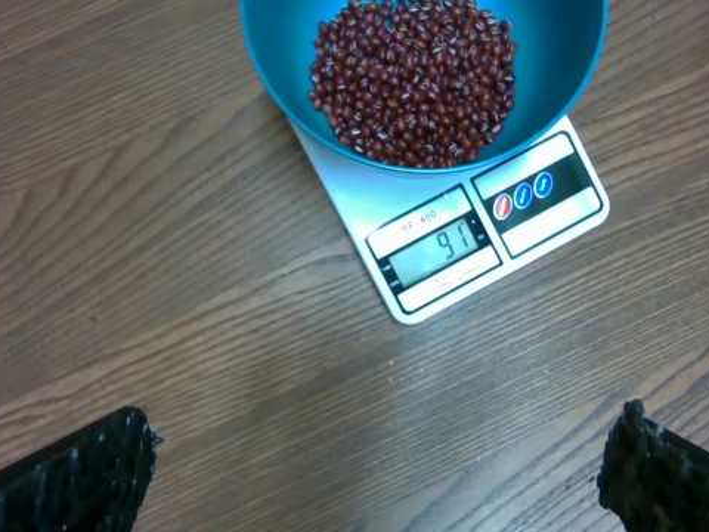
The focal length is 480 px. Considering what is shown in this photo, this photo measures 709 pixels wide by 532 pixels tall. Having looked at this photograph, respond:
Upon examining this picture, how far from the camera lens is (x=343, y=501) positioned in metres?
0.294

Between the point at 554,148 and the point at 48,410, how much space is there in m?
0.354

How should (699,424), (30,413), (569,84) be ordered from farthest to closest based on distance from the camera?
(30,413)
(699,424)
(569,84)

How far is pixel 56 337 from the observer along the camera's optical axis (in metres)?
0.315

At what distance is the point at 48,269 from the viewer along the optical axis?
32.0cm

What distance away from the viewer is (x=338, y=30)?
27.7 centimetres

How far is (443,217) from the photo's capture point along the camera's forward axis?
28.8 cm

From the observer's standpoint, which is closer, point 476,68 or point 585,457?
point 476,68

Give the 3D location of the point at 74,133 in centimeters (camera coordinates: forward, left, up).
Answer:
(32.8, 18.4, 8.7)

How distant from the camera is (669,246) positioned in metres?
0.297

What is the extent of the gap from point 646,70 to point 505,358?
21.6 centimetres

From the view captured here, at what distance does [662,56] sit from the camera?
309 mm

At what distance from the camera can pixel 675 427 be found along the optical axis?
28.6 cm

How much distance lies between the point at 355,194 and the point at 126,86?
0.175 m

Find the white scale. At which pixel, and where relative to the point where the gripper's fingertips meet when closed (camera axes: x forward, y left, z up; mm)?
[482, 243], offset (192, -72, 48)

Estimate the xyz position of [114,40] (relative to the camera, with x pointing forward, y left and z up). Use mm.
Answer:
(333, 161, 152)

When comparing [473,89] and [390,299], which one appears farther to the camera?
[390,299]

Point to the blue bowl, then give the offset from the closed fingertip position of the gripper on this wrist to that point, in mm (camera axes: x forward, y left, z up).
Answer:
(421,74), offset (169, -32, 140)

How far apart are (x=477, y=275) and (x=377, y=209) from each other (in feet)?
0.239
